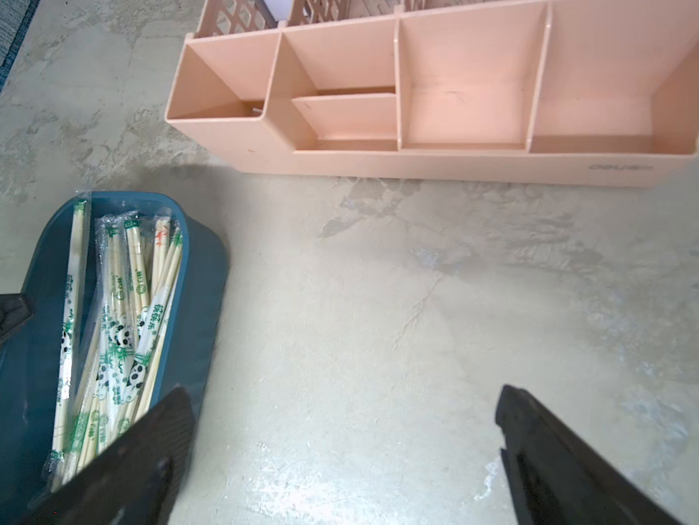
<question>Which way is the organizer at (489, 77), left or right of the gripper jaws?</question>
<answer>Right.</answer>
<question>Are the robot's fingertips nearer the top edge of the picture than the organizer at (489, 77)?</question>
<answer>No.</answer>
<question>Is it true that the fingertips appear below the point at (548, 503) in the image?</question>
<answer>No.</answer>
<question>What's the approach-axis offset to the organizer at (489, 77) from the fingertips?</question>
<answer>Roughly 191 mm.</answer>
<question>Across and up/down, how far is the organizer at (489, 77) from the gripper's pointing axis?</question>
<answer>Right: 98 mm and up: 71 mm.</answer>
